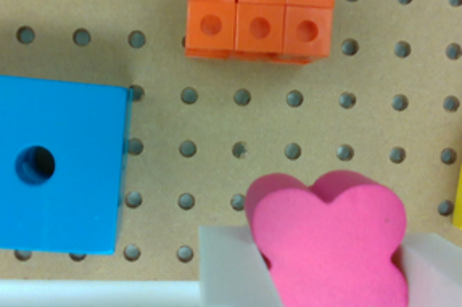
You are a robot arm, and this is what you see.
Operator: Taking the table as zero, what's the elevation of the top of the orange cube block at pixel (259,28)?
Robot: The top of the orange cube block at pixel (259,28) is 0.039 meters above the table.
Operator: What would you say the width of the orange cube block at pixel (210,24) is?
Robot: The span of the orange cube block at pixel (210,24) from edge to edge is 0.018 meters.
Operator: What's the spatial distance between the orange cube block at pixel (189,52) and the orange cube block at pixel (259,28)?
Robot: The Euclidean distance from the orange cube block at pixel (189,52) to the orange cube block at pixel (259,28) measures 0.034 meters.
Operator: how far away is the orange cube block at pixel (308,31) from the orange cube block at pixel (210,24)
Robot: Straight-line distance, the orange cube block at pixel (210,24) to the orange cube block at pixel (308,31): 0.039 meters.
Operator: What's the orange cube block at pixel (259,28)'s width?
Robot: To grasp the orange cube block at pixel (259,28), the gripper must open about 0.017 meters.
